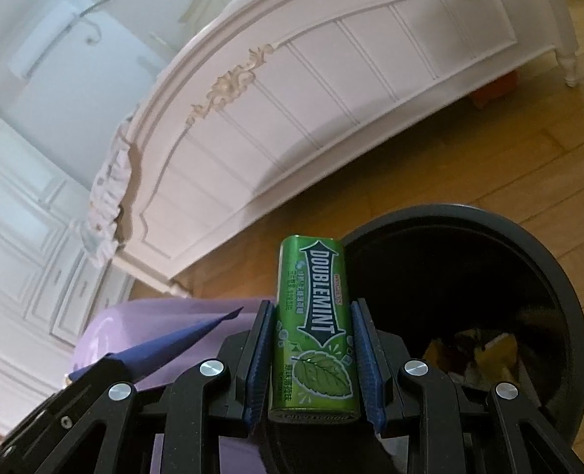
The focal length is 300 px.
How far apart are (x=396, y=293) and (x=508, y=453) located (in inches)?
11.45

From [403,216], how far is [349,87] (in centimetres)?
61.2

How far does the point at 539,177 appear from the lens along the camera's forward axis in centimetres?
57.0

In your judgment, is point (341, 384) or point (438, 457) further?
point (341, 384)

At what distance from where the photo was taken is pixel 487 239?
7.53 inches

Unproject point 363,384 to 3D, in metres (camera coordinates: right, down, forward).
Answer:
(0.023, 0.049, 0.090)

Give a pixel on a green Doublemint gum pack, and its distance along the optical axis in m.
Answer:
(313, 324), 0.111 m

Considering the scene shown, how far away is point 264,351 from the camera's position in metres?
0.10

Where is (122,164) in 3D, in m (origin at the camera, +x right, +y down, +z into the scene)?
(-0.537, -0.226, 0.836)

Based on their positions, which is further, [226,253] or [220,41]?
[226,253]

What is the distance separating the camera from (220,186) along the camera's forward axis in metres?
0.99

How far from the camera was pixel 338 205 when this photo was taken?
3.511ft

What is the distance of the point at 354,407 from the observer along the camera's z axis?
0.09m

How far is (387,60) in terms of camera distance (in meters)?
0.66

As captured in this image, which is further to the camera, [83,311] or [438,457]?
[83,311]

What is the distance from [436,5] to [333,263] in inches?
30.42

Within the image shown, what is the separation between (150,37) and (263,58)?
2492 mm

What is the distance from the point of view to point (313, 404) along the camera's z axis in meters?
0.09
